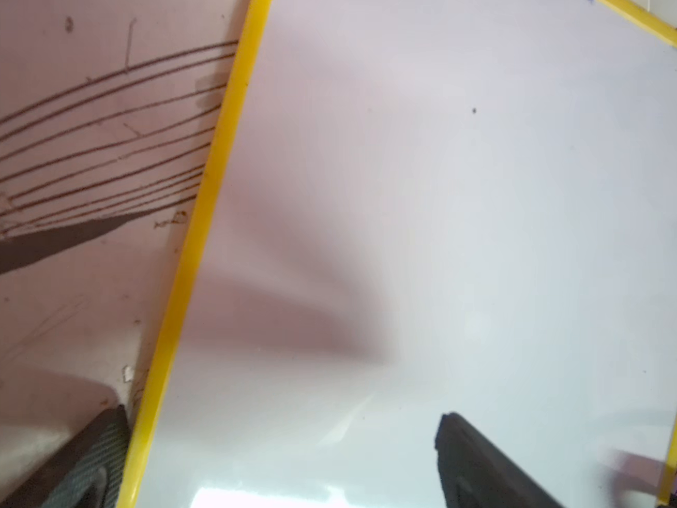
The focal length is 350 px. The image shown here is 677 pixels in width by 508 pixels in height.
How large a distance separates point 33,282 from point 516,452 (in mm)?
170

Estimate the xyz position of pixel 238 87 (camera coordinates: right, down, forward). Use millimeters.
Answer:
(-28, -43, 91)

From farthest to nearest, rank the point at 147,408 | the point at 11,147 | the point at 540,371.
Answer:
the point at 540,371 > the point at 147,408 > the point at 11,147

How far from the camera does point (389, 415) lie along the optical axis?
5.18 inches

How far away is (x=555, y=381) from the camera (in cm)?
15.4

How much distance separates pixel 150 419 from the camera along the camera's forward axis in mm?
91

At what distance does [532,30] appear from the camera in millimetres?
129

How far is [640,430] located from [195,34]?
9.03 inches

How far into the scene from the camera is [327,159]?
10.5 centimetres

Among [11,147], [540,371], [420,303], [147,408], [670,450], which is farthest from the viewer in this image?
[670,450]

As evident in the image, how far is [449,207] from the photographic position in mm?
125

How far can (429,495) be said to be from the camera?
0.14 m

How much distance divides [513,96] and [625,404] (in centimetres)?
13.3

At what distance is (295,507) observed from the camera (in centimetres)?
12.3

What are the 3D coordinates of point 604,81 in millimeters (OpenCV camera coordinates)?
(99, -61, 146)

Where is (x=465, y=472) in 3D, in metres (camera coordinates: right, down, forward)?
(0.029, 0.047, 0.090)

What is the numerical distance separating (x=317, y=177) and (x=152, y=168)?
4.6cm

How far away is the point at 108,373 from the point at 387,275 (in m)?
0.09

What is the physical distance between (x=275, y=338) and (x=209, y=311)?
0.92 inches

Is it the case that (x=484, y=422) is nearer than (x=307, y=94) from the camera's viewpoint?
No

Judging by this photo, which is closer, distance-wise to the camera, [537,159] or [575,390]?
[537,159]

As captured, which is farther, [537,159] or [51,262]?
[537,159]

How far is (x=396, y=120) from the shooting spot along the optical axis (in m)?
0.11
